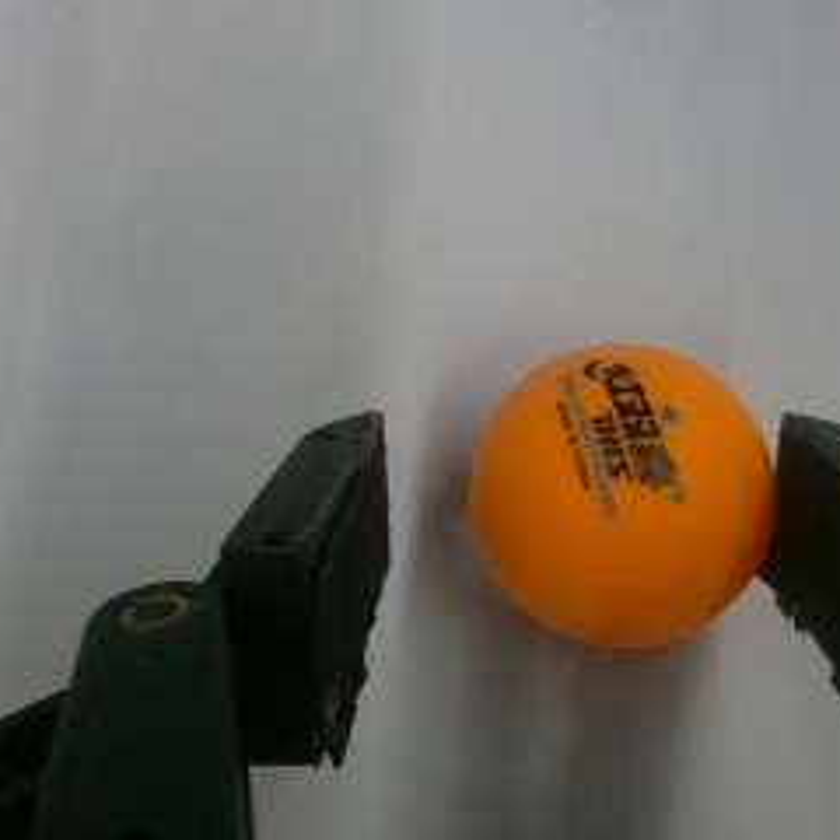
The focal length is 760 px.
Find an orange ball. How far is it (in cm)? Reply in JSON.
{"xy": [621, 491], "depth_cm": 8.5}
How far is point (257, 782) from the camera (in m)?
0.12
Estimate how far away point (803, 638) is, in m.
0.12
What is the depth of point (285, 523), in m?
0.07
